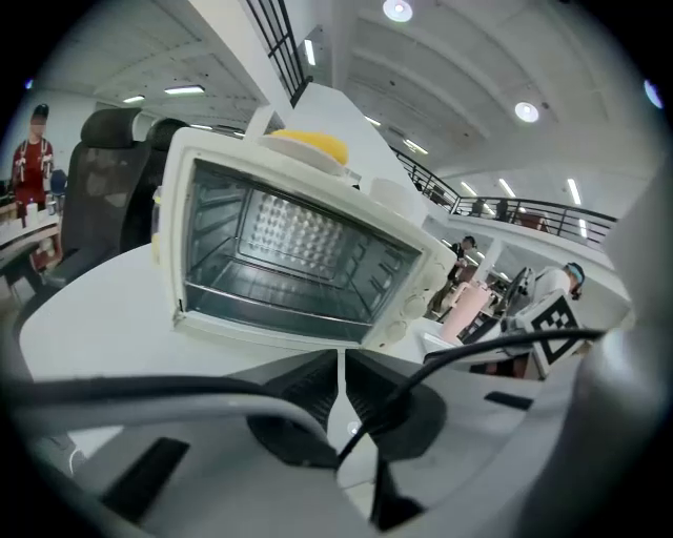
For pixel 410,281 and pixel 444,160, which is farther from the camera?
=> Between pixel 444,160 and pixel 410,281, the one that lies farther from the camera is pixel 444,160.
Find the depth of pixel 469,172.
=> Relative to the camera, pixel 469,172 sits at a depth of 407.0 cm.
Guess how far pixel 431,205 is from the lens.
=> The z-distance from the camera to pixel 431,205 is 444.5 cm.
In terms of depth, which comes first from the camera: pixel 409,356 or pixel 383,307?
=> Of pixel 409,356 and pixel 383,307, the one in front from the camera's view is pixel 383,307.
